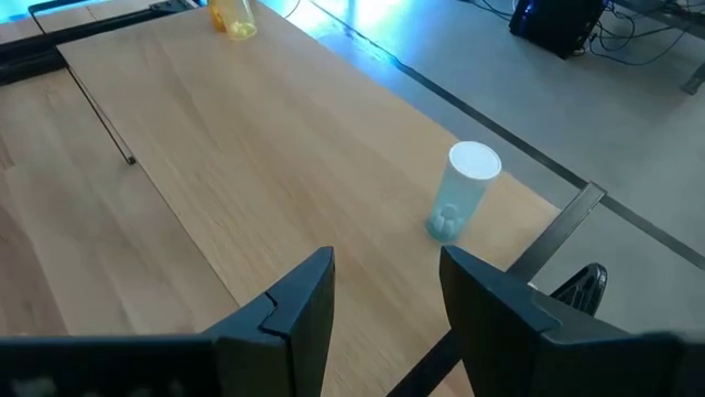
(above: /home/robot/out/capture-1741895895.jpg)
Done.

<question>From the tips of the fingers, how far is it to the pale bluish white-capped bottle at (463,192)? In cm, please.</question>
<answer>8.6cm</answer>
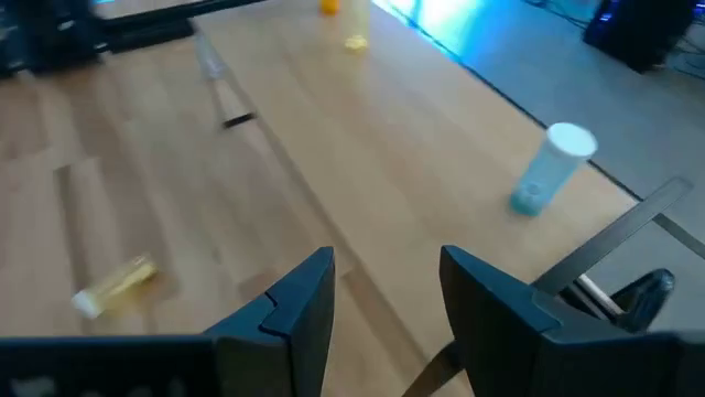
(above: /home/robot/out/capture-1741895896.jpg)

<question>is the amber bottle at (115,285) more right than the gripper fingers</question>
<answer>No</answer>
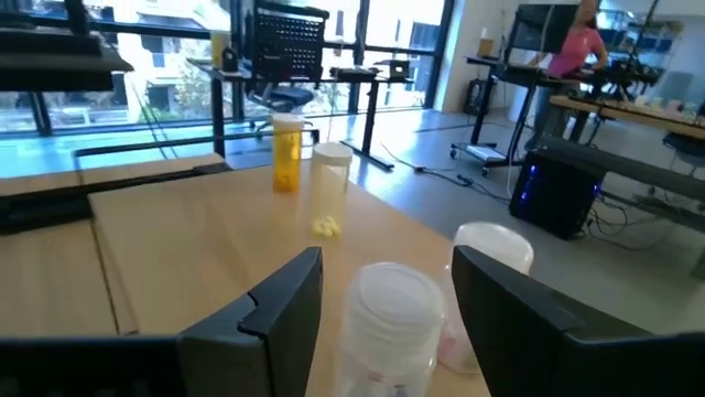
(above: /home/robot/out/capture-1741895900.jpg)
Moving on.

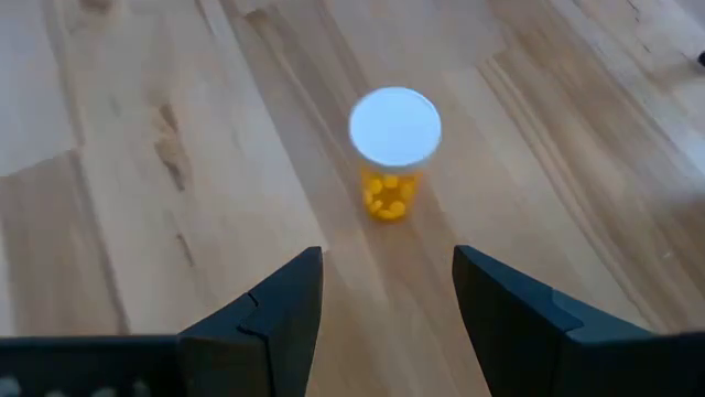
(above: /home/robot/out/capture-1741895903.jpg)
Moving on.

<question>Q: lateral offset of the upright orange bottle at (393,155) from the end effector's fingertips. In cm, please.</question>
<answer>Left 0.1cm</answer>
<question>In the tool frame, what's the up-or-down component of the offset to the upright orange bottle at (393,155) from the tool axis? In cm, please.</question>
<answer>Up 3.2cm</answer>
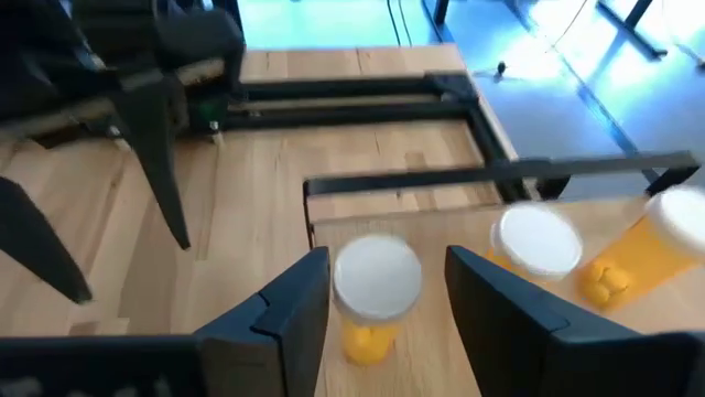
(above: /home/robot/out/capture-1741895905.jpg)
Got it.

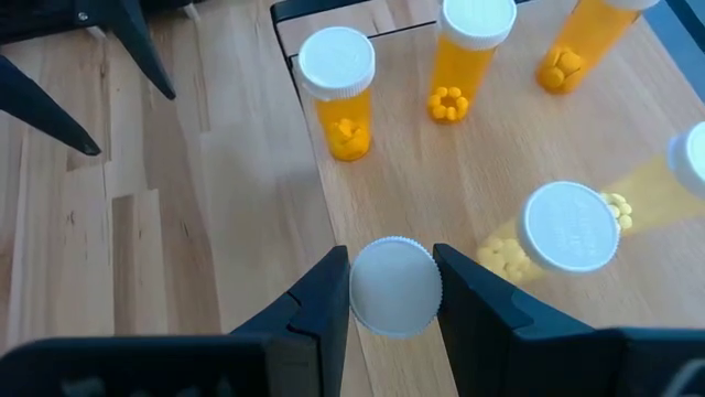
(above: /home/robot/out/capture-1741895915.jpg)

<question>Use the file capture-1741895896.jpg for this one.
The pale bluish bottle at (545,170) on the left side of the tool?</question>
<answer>No</answer>
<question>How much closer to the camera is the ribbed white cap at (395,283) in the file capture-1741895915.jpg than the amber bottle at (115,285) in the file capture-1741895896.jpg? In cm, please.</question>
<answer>24.4cm</answer>
